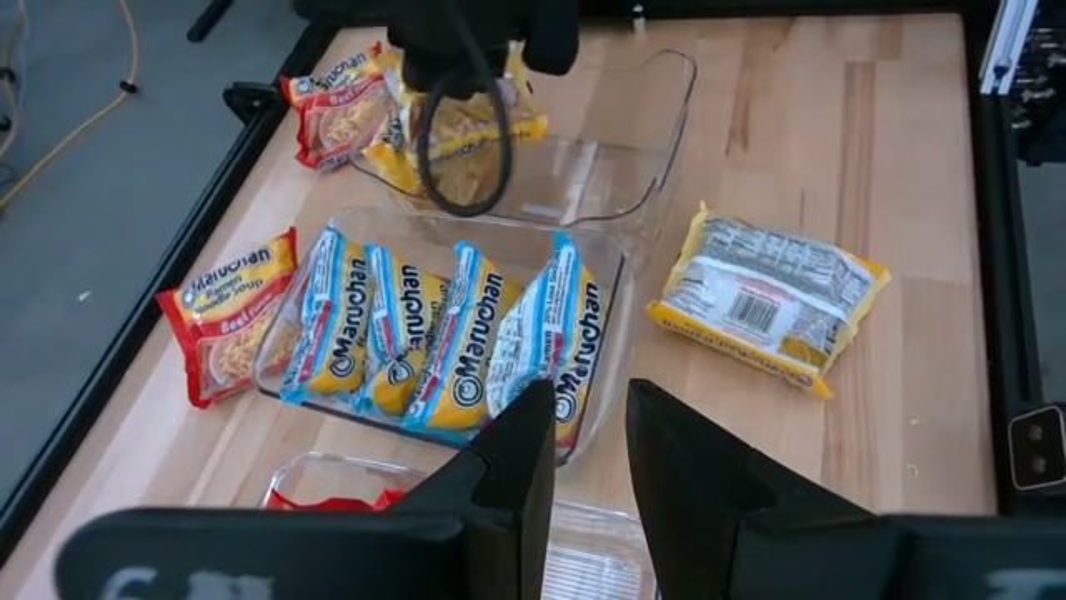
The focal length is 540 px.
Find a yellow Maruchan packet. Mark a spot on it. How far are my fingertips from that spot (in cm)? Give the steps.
Where the fingertips would meet: pixel (588, 399), depth ≈ 11.0 cm
Yellow Maruchan packet: pixel (768, 292), depth ≈ 37.7 cm
Forward = object depth − fingertip depth = 37.7 − 11.0 = 26.7 cm
Right of the fingertips ≈ 15.2 cm
Down from the fingertips ≈ -2.8 cm
Straight-line distance = √(forward² + right² + down²) = √(26.7² + 15.2² + (-2.8)²) = 30.9 cm
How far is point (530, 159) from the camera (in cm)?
53.8
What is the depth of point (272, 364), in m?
0.369
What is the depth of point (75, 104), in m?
2.551
